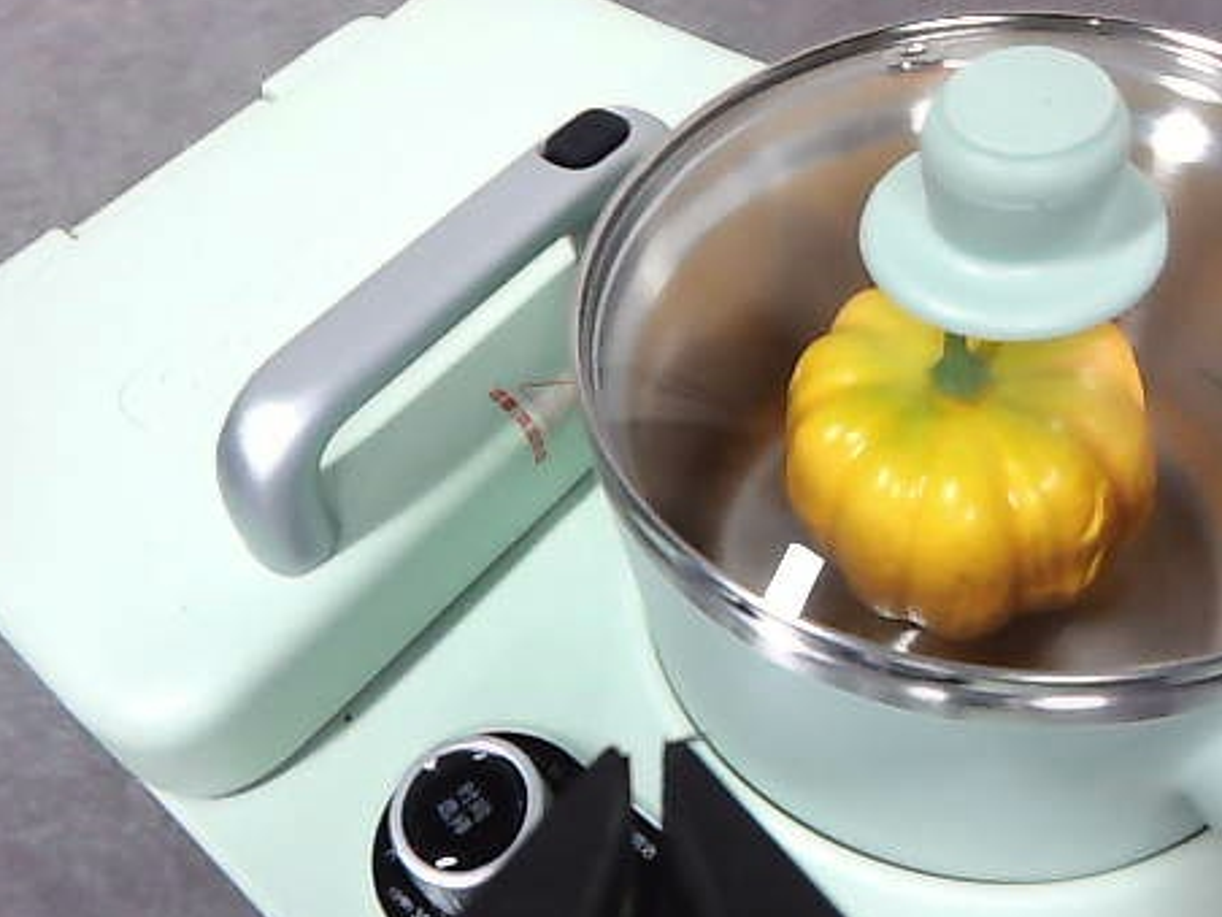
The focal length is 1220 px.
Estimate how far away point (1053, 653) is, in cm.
26.7
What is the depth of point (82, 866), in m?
0.337
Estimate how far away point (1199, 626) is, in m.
0.259
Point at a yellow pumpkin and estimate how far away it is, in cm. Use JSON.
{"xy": [971, 477], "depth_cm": 24.9}
